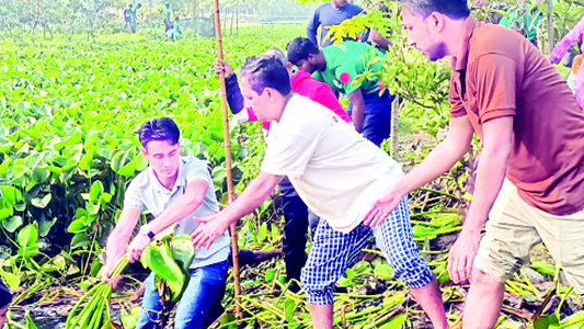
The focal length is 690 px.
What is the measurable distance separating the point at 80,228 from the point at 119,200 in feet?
1.93

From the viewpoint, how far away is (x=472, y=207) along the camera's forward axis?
6.92 feet

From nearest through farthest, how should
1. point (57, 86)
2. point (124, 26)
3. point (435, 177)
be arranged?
point (435, 177), point (57, 86), point (124, 26)

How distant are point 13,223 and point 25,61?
564 inches

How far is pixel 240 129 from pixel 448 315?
16.1 feet

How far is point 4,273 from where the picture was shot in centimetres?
439

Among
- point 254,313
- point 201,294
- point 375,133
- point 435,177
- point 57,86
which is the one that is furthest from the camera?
point 57,86

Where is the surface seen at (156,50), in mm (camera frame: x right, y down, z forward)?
(-4422, -3687, 22592)

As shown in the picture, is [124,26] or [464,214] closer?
[464,214]

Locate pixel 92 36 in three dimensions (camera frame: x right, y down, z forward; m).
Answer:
(-9.92, -6.34, 34.56)

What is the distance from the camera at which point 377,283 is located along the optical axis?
3797 millimetres

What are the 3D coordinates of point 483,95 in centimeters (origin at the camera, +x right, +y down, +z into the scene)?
(57, -20, 204)

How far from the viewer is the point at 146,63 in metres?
16.6

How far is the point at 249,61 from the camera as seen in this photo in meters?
2.86

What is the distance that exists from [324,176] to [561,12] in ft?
9.47

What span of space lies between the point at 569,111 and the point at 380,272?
185 cm

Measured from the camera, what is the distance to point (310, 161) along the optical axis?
2843mm

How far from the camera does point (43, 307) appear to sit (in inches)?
193

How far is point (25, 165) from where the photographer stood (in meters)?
5.49

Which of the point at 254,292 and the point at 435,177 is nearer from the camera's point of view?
the point at 435,177

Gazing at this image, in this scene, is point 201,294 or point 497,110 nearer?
point 497,110

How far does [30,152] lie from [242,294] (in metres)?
2.63

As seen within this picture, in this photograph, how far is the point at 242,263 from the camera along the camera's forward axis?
14.0 feet
